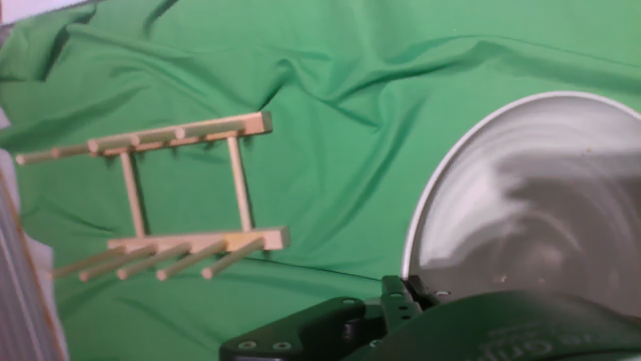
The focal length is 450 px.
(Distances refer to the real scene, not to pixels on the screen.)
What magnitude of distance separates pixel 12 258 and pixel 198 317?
0.288 meters

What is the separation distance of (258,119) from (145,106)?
14.1 cm

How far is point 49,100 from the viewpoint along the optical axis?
0.512m

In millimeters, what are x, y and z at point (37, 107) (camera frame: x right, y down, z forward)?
(-329, -85, 517)

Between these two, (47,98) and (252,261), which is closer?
(252,261)

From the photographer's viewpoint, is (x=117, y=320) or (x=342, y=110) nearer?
(x=342, y=110)

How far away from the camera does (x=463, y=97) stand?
0.373 m

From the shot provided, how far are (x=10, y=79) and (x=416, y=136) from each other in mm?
462

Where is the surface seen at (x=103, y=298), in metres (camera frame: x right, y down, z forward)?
(-0.264, 0.137, 0.539)

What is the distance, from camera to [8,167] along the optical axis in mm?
563

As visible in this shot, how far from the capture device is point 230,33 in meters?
0.429

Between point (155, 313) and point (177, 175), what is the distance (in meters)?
0.164

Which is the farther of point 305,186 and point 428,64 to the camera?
point 305,186

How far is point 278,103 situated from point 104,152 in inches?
8.18

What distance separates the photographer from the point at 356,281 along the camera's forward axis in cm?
43.4

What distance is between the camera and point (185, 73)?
452mm

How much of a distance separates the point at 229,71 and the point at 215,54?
0.81 inches

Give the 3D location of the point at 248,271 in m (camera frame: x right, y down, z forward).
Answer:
(-0.081, 0.092, 0.470)

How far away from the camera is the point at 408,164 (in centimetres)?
39.8

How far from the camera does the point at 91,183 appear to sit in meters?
0.515

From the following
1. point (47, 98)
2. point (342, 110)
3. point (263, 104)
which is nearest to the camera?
point (342, 110)

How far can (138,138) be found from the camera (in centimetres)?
35.1

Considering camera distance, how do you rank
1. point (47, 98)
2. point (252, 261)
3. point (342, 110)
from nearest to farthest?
point (342, 110) → point (252, 261) → point (47, 98)
